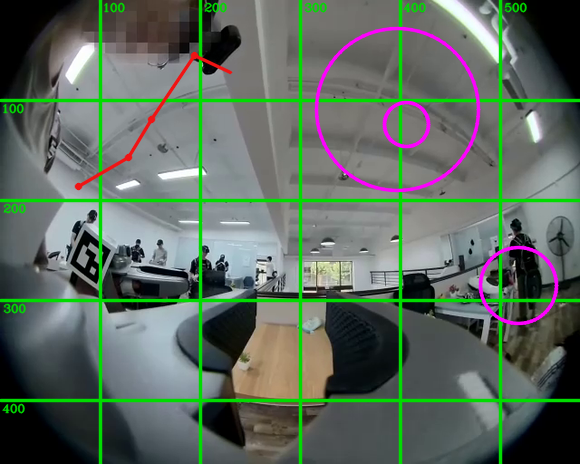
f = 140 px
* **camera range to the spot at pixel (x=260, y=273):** 5.60m
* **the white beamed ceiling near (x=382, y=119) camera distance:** 1.81m
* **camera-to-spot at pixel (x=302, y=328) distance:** 0.95m
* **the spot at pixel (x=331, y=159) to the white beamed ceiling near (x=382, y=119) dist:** 1.43m
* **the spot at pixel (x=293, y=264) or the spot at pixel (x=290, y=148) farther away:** the spot at pixel (x=293, y=264)
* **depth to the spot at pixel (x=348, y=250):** 6.40m
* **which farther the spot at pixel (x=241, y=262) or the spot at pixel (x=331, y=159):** the spot at pixel (x=241, y=262)
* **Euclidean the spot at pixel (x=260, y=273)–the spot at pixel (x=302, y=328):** 4.98m
